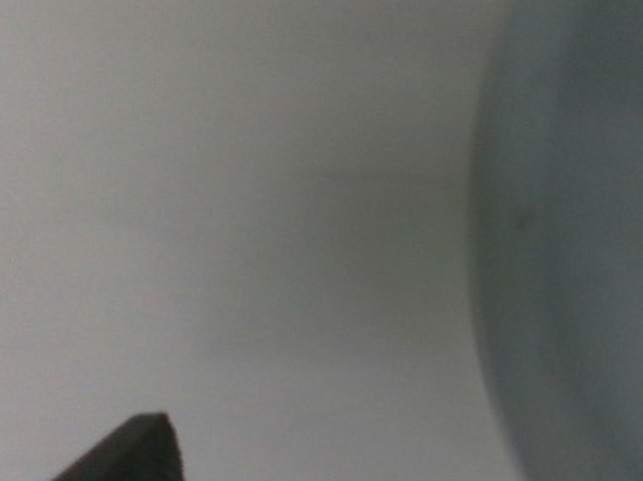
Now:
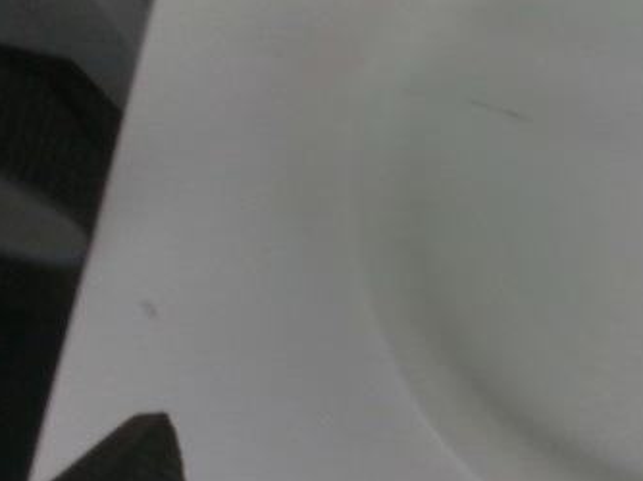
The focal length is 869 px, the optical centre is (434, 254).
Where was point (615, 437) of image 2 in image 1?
out of view
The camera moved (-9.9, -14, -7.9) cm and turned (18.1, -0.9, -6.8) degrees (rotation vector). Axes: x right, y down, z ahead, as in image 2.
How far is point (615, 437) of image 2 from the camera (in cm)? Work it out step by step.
Match in image 1: out of view, so can't triangulate
Depth ≈ 21.9 cm
